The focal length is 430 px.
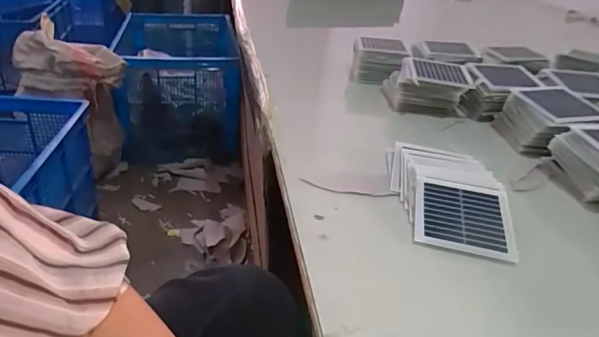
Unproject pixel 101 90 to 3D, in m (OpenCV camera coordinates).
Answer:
(-0.687, -0.271, 1.410)

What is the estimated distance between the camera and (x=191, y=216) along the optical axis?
1.61 meters

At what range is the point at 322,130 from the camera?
2.09 metres

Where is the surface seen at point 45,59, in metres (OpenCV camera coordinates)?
(-0.860, -0.369, 1.361)

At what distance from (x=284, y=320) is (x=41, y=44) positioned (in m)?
1.39

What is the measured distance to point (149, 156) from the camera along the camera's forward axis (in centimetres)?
193.7

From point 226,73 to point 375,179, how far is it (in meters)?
1.36

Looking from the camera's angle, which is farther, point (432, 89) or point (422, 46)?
point (422, 46)

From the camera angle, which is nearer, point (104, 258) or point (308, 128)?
point (104, 258)

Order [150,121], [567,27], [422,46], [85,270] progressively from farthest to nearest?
1. [150,121]
2. [567,27]
3. [422,46]
4. [85,270]

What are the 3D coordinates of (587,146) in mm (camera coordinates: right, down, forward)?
(345, -27, 557)

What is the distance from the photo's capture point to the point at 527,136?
0.62 meters

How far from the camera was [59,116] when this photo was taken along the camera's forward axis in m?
1.25

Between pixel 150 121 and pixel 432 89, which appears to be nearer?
pixel 432 89

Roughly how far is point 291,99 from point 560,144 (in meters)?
1.76

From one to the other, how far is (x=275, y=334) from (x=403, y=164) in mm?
264

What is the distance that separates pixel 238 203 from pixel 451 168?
1268 millimetres

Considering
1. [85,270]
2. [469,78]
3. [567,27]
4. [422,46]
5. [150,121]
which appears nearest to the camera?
[85,270]

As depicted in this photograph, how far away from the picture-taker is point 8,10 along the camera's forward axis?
2099mm

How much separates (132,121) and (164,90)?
237mm

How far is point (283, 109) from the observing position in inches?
91.04

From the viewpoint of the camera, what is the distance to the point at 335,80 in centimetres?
208.5

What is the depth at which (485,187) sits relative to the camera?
507mm
